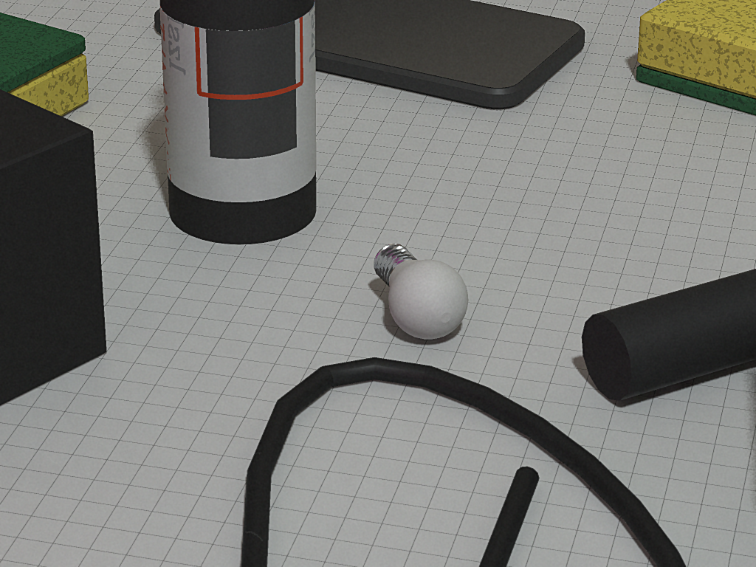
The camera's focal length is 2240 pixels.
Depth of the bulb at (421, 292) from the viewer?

Its depth is about 0.642 m.

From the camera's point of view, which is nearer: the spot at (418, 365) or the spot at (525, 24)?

The spot at (418, 365), it seems.

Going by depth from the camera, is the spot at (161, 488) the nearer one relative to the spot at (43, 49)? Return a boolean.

True

